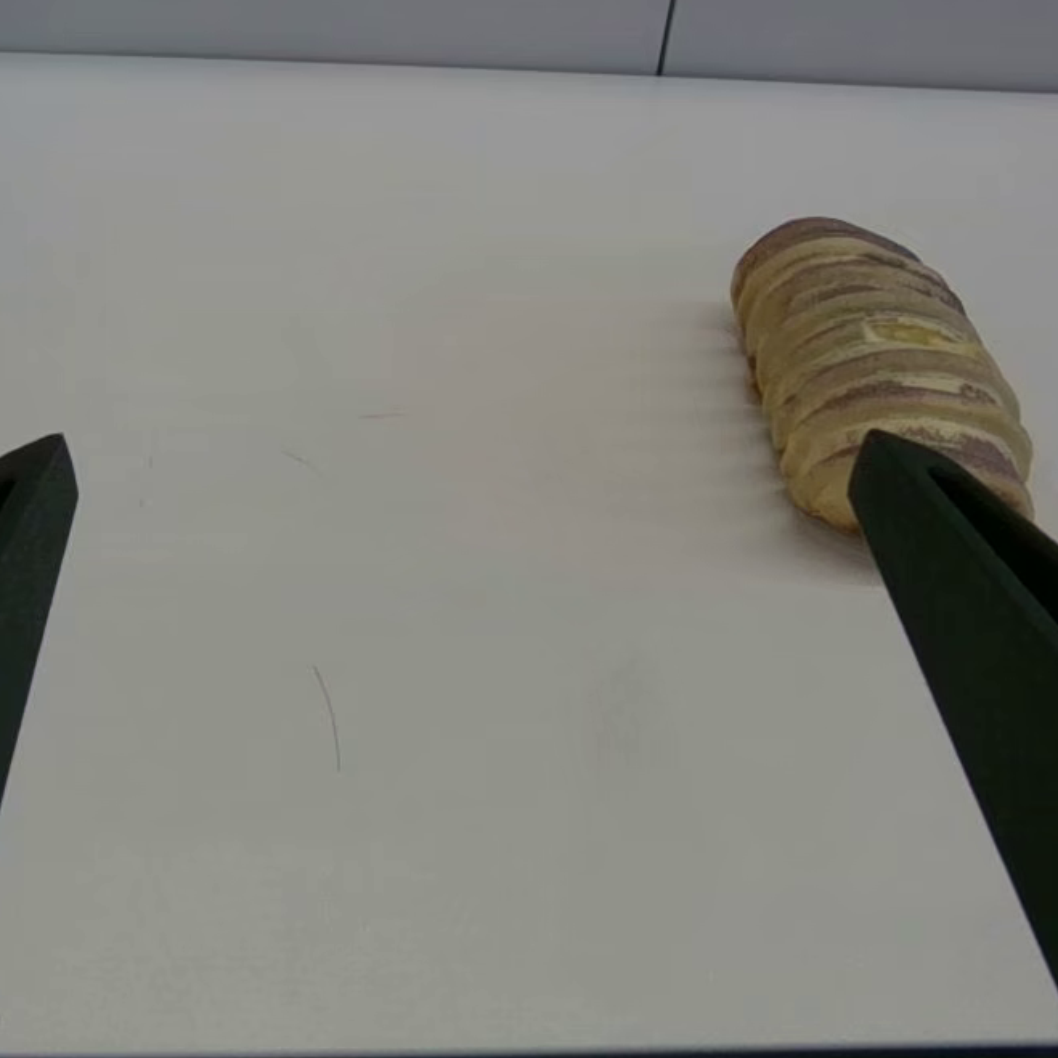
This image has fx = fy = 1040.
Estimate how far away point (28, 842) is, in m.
0.220
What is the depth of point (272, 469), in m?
0.317
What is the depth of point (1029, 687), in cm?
9.0
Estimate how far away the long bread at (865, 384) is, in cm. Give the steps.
Actual size: about 6.6 cm
Opposite edges: (764, 421), (983, 343)
Size in the image = sqrt((983 - 764)^2 + (421 - 343)^2) = 232 px
Distance from the camera = focal length * actual size / size in the image = 1040 * 6.6 / 232 = 29.6 cm
